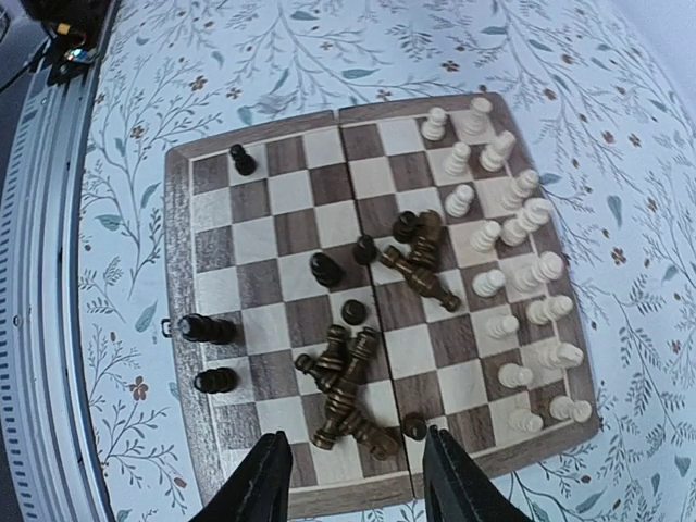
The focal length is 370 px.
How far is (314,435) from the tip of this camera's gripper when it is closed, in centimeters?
12.5

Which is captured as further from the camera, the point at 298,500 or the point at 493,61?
the point at 493,61

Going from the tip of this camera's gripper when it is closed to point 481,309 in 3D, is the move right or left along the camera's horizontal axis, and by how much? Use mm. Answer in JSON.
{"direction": "right", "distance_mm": 85}

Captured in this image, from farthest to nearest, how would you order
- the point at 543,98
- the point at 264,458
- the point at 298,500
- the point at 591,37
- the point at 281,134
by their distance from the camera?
the point at 591,37
the point at 543,98
the point at 281,134
the point at 298,500
the point at 264,458

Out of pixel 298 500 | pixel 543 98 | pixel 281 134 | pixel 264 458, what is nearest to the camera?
pixel 264 458

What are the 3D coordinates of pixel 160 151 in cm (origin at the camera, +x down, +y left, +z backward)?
(-9.8, 17.4, -30.0)

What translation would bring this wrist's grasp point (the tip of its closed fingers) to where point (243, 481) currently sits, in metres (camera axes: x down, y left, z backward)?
(-0.004, 0.024, 0.026)

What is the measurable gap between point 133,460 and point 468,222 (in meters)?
0.316

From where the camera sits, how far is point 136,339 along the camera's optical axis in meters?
0.256

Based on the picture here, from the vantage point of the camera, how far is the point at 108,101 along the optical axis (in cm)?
32.2

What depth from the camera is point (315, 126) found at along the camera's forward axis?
10.67 inches

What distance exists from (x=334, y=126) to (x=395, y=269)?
0.396ft

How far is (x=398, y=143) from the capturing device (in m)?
0.266

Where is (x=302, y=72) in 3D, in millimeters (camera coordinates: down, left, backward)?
(-176, 45, -319)

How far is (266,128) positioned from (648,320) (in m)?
0.363

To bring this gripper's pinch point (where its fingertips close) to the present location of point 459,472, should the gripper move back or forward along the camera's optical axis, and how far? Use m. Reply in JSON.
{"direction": "back", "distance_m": 0.024}

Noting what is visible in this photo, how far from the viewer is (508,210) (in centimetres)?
25.1

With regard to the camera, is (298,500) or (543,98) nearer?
(298,500)

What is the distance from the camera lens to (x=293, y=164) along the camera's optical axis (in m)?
0.263

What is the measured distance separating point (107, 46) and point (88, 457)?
1.530 feet

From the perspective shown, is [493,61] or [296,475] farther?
[493,61]

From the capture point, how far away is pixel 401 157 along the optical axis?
0.263 m

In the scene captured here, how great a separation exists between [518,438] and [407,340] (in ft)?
0.338

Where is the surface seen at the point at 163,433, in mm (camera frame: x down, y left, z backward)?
(133, 142, -237)

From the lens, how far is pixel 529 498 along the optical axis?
218mm

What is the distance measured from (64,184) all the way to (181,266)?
0.197 metres

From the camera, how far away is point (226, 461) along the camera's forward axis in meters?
0.210
